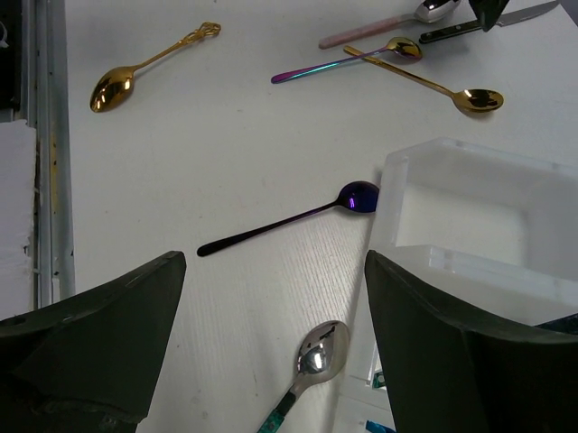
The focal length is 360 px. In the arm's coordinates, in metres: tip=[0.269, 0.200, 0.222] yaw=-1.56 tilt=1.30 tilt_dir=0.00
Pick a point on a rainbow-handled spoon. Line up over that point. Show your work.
Rainbow-handled spoon: pixel (343, 61)
Where the gripper would land: (273, 325)
Error right in the image ≈ 0.084 m
Error up in the image ≈ 0.331 m
Image right, in the arm's axes = (cos(yaw), sin(yaw)) = (cos(-1.56), sin(-1.56)) = (0.011, -1.000)
Image up, in the arm's axes = (-sin(yaw), cos(yaw)) = (1.000, 0.011)
Move = error right × image right + error up × image up = 0.084 × (0.011, -1.000) + 0.331 × (1.000, 0.011) = (0.332, -0.080) m
Goal = tip + move = (0.269, 0.200) + (0.332, -0.080) = (0.601, 0.120) m
Length of the move = √(0.332² + (-0.080)²) = 0.342 m
Lined up before moving (within 0.02 m)? 0.342 ≥ 0.02, so no
